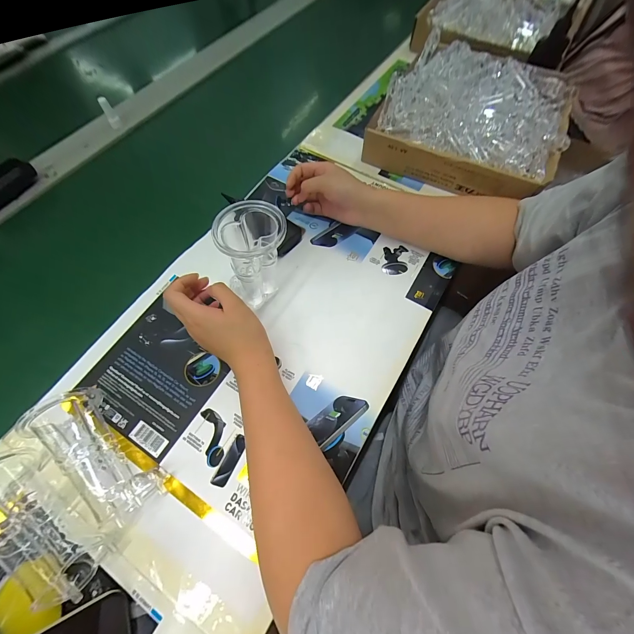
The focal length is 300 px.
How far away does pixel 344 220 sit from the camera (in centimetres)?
43.4

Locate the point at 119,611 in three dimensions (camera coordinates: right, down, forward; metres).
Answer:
(-0.170, 0.254, 0.257)

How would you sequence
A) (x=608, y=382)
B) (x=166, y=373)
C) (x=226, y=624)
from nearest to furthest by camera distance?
1. (x=608, y=382)
2. (x=226, y=624)
3. (x=166, y=373)

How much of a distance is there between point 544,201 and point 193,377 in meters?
0.462

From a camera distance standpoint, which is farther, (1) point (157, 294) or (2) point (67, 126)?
(2) point (67, 126)

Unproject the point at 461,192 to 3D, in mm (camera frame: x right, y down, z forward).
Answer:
(227, -196, 469)

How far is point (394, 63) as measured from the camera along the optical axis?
2.029ft

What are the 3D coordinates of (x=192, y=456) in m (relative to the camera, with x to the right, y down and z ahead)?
(-0.132, 0.149, 0.318)

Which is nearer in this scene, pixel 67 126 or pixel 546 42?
pixel 546 42

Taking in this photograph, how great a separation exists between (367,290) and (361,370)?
113mm

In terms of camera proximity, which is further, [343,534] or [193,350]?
[193,350]

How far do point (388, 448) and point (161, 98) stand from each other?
1113mm

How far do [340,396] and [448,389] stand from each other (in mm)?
122

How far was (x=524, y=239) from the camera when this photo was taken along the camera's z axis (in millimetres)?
352

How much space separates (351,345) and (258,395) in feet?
0.454

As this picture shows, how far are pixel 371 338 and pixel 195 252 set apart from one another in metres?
0.275

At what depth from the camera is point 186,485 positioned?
306mm

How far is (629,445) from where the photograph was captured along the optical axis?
136 mm

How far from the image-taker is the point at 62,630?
0.723 feet

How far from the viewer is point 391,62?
0.614m

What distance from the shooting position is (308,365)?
1.183 feet

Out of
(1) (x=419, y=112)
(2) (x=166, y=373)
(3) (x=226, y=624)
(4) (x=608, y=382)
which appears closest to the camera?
(4) (x=608, y=382)

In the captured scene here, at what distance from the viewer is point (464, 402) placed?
22.9 cm
